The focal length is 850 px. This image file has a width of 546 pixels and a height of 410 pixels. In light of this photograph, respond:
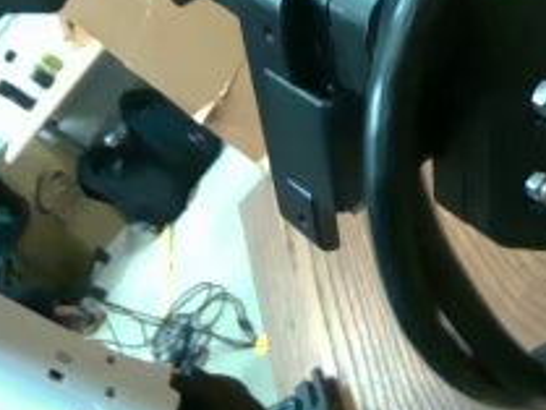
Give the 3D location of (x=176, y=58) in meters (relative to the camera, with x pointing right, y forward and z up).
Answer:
(-0.110, 0.967, 0.168)

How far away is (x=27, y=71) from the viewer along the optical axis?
401.1cm

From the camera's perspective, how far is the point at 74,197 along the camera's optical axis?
404.5 cm

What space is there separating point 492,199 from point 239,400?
350mm

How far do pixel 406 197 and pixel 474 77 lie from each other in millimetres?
28

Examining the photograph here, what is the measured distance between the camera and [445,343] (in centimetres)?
12.6

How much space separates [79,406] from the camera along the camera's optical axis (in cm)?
43.5

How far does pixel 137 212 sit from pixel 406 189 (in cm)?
388.2

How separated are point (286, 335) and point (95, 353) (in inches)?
12.98

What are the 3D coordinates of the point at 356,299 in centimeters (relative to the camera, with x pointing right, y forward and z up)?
(7.0, 70.8, -7.6)

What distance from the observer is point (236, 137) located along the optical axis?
1013 millimetres

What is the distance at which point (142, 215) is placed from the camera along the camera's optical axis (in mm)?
3956

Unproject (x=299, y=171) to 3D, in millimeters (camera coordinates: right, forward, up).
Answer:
(5, 153, 6)

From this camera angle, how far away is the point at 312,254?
817 millimetres

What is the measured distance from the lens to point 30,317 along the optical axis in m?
0.446

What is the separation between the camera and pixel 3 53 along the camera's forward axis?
397.3 centimetres

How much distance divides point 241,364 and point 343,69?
260.1 centimetres

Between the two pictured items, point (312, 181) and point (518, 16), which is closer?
point (518, 16)

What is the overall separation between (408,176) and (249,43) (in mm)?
38
